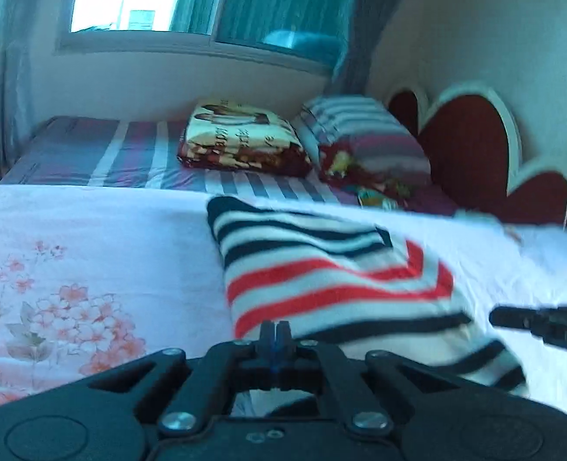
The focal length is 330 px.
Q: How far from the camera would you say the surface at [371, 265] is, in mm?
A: 294 mm
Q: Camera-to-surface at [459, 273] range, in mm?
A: 399 mm
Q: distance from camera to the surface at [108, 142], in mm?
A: 1161 mm
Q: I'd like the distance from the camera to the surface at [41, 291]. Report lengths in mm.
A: 199 mm
